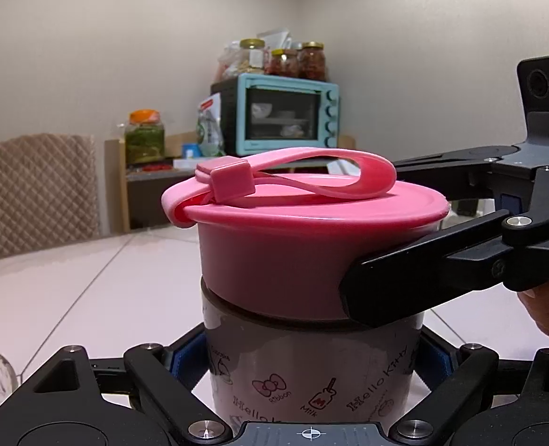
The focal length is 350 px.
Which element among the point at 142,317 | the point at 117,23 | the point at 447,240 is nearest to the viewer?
the point at 447,240

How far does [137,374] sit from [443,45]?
1219mm

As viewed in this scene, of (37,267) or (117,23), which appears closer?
(37,267)

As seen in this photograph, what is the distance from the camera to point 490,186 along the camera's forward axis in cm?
15.2

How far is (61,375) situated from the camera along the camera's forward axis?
0.267ft

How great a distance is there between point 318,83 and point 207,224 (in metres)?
1.320

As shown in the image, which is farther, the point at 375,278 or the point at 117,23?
the point at 117,23

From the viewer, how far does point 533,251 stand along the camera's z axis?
7.7 cm

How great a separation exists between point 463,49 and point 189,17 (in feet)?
3.377

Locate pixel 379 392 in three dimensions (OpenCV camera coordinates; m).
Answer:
(0.032, 0.052, 0.097)

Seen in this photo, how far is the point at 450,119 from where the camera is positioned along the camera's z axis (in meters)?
0.991

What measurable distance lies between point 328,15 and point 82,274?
4.688ft

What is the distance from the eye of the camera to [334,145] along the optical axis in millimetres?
1387

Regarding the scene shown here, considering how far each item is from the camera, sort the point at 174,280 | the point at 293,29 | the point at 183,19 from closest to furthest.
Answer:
1. the point at 174,280
2. the point at 183,19
3. the point at 293,29

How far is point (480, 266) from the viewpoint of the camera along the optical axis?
0.079 metres

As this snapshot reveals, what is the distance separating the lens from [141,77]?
120.3 cm

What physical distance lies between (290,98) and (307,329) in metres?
1.289

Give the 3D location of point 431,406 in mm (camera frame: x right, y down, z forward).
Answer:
(34, 41, 66)

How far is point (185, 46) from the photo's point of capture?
126.4 cm

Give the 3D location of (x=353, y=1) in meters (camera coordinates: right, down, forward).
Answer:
(0.297, -0.912, 1.226)

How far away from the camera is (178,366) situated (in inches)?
3.88

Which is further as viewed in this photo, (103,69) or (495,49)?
(103,69)

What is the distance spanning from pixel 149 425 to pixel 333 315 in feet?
0.169
